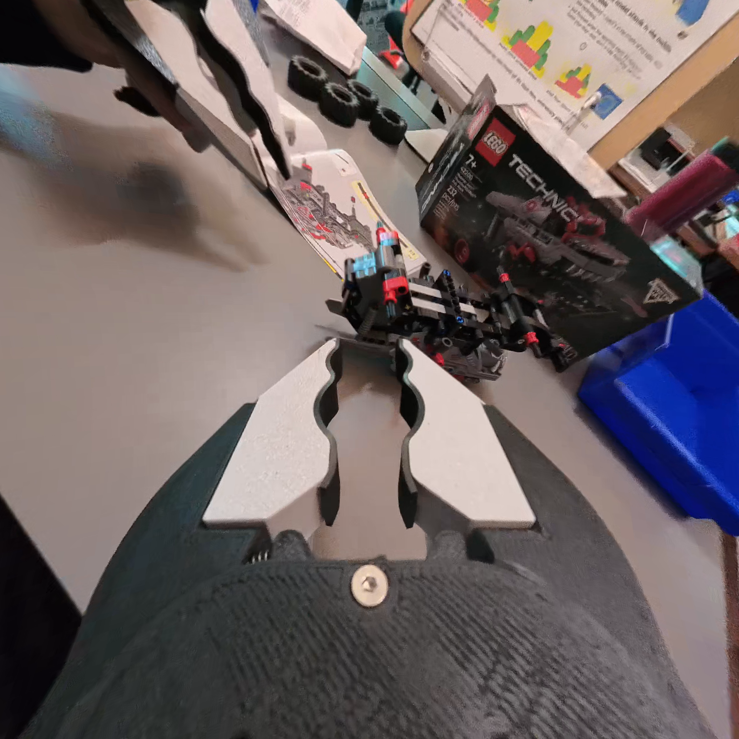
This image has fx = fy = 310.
Which of the black printed cardboard set box near x=560, y=239 and the spot at pixel x=226, y=289 is at the greater distance from the camera?
the black printed cardboard set box near x=560, y=239

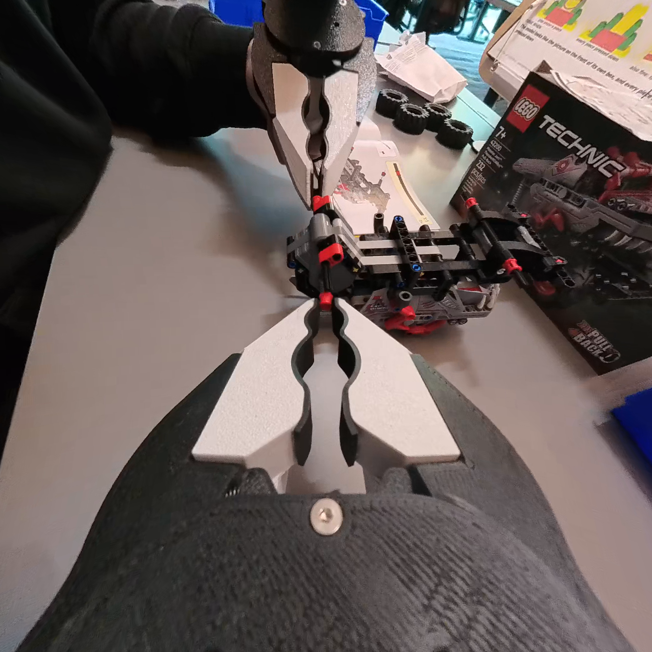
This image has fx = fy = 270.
Which of the spot at pixel x=308, y=393 and the instruction booklet near x=381, y=183 is at the greater distance from the camera?
the instruction booklet near x=381, y=183

